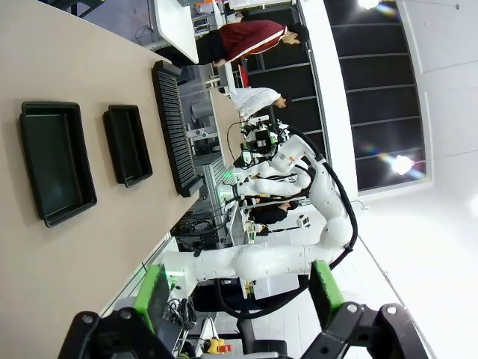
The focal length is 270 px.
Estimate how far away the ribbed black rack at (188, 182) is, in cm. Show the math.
Actual size: about 48.8 cm
Edge pixels: (163, 61), (190, 196)
Size in the image = sqrt((190 - 163)^2 + (196 - 61)^2) = 138 px
Depth = focal length * actual size / size in the image = 270 * 48.8 / 138 = 95.5 cm
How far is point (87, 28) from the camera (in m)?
0.525
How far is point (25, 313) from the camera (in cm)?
26.7
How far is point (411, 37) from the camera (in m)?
4.038
